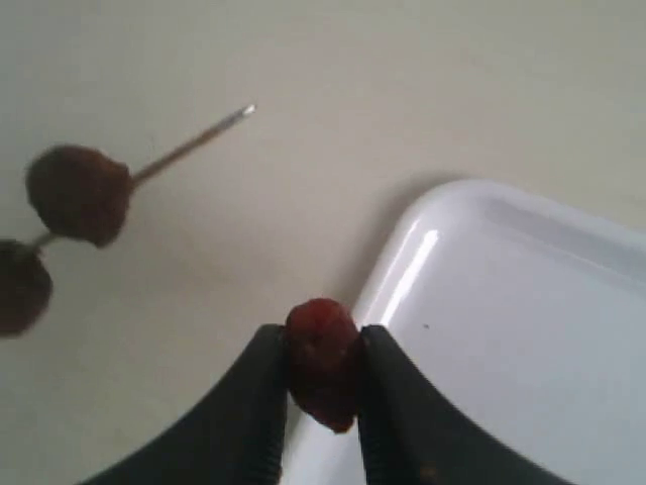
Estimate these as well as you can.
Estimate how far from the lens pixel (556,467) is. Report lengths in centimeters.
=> 16.5 cm.
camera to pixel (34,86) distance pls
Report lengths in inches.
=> 14.8 in.
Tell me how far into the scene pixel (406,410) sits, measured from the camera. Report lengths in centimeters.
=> 8.0 cm.
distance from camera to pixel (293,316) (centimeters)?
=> 11.3 cm.
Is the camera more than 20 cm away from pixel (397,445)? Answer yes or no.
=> No.
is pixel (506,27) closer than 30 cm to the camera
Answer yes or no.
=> Yes.
